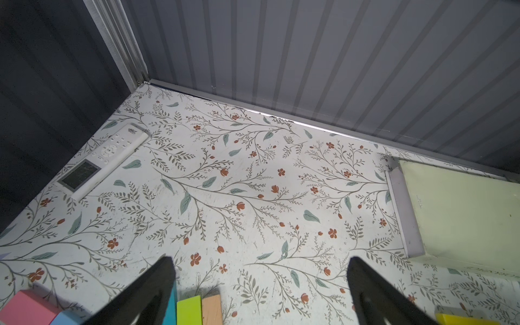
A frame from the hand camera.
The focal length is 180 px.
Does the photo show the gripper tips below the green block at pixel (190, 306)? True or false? False.
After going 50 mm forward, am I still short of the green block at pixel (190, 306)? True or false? True.
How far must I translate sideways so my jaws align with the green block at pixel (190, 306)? For the green block at pixel (190, 306): 3.6 in to the left.
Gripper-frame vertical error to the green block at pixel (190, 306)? The gripper's vertical error to the green block at pixel (190, 306), expressed in its own frame, is 7.1 in down.
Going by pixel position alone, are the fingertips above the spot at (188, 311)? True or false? True.
